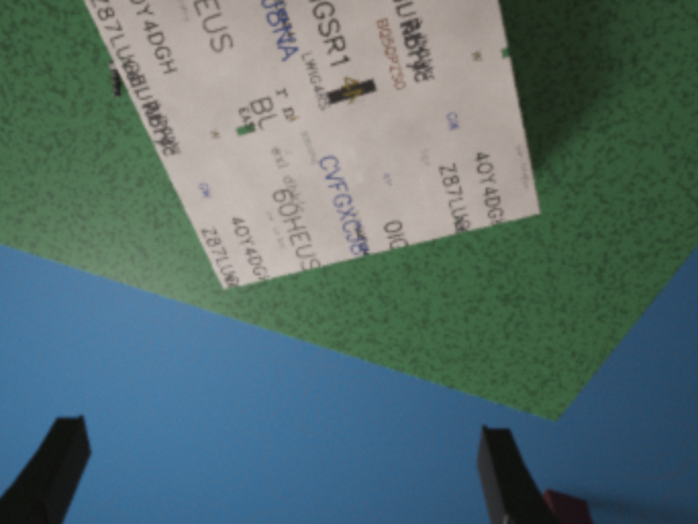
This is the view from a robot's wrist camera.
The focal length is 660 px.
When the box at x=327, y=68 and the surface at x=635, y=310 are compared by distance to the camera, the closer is the box at x=327, y=68.
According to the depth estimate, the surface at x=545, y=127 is 44.5 cm from the camera.
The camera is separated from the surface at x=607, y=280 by 51.5 cm.
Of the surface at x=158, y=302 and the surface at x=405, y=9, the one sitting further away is the surface at x=158, y=302.
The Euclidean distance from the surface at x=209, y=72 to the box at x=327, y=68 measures 7.1 cm.
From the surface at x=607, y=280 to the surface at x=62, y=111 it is 41.5 cm.
